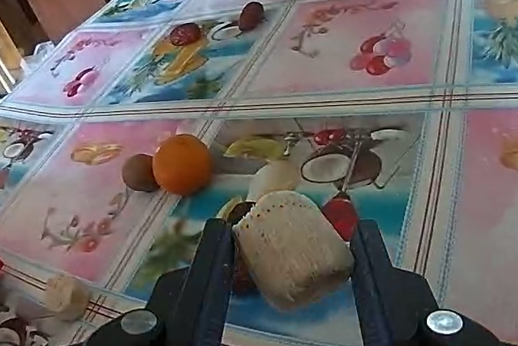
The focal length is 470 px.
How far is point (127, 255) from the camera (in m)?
0.222
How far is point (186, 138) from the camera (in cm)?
24.1
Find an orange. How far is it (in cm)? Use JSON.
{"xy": [183, 171], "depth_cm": 23.3}
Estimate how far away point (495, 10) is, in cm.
28.8
